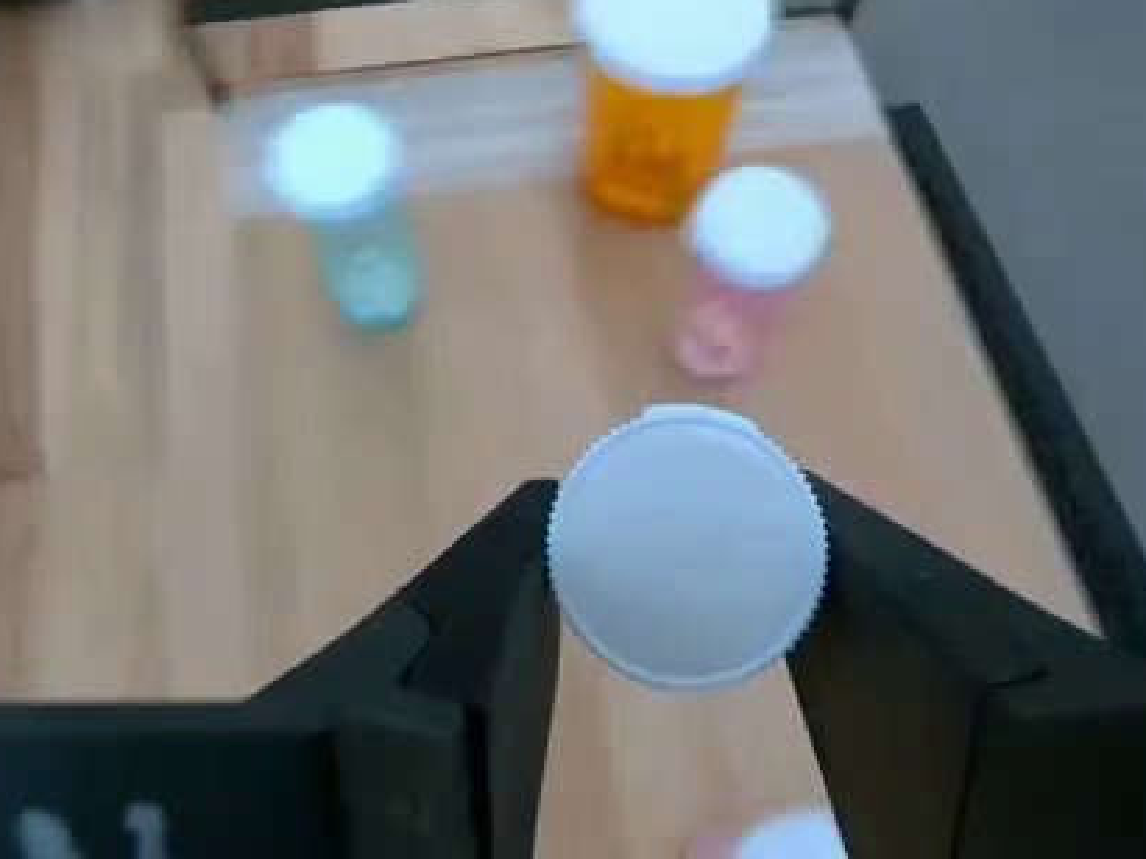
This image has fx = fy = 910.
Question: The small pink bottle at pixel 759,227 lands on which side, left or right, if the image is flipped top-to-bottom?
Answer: right

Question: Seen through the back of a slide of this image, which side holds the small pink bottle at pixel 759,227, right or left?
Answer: left

